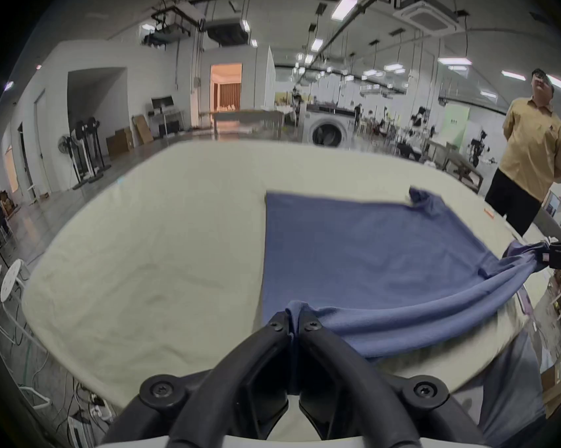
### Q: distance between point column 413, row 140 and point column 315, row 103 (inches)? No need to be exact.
152 inches

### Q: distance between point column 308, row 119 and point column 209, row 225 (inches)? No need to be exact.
75 inches

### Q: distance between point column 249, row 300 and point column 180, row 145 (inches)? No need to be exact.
40 inches

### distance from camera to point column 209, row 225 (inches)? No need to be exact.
14 inches

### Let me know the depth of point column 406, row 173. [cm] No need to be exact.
78 centimetres

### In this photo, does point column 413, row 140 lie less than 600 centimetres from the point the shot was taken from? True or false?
true

